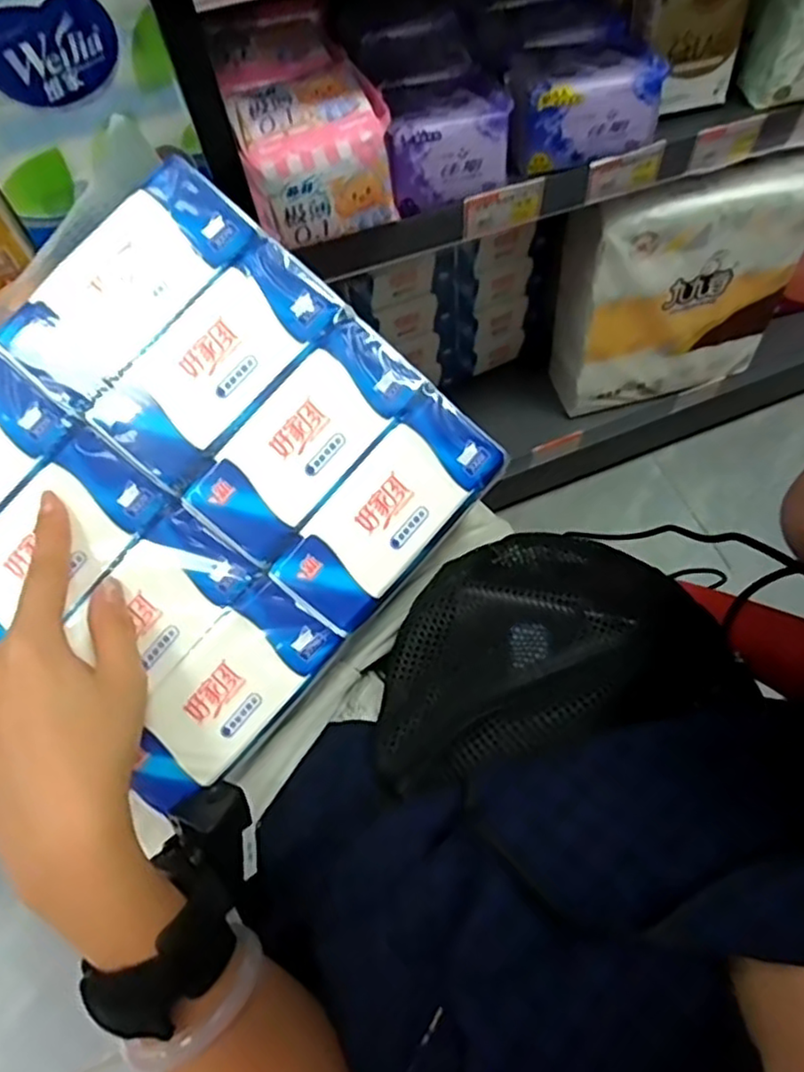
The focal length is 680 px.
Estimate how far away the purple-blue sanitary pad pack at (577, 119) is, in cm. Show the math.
Opposite edges: (505, 76), (668, 75)
Actual span ~ 13.8 cm
Span in pixels = sqrt((668 - 505)**2 + (76 - 75)**2) = 163 px
Depth = focal length * actual span / span in pixels = 680 * 13.8 / 163 = 57.6 cm
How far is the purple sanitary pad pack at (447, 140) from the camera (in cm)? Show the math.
Opposite edges: (447, 80), (447, 204)
Actual span ~ 10.0 cm
Span in pixels = 204 - 80 = 124 px
Depth = focal length * actual span / span in pixels = 680 * 10.0 / 124 = 54.8 cm
